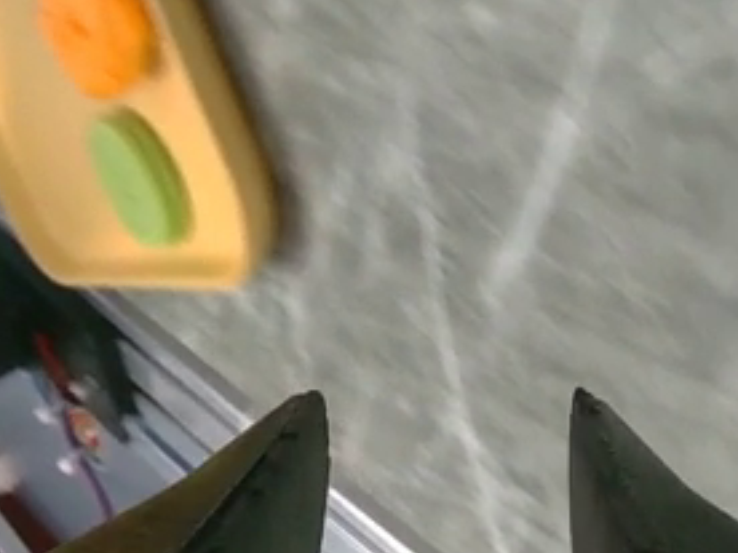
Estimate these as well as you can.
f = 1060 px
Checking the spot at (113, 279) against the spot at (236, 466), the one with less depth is the spot at (236, 466).
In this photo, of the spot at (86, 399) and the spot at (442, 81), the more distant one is the spot at (86, 399).
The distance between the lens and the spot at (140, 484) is 52.4 cm.
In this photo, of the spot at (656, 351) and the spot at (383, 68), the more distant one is the spot at (383, 68).
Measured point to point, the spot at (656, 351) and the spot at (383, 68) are 8.1 cm apart.
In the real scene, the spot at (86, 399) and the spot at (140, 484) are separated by 5.8 cm, point to point.
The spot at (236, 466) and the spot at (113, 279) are 28.4 cm apart.
